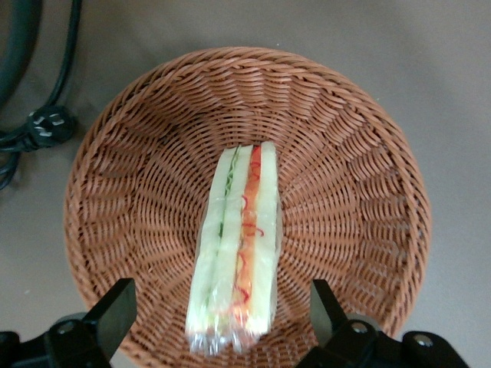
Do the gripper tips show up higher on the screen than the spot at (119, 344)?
yes
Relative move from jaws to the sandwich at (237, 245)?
0.006 m to the right, 0.011 m up, 0.029 m forward
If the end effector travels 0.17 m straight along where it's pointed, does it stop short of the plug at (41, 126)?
no
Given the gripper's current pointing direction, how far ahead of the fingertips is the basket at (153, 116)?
0.106 m
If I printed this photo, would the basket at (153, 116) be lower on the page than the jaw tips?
no
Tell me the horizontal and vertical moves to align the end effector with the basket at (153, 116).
0.067 m to the left, 0.097 m up
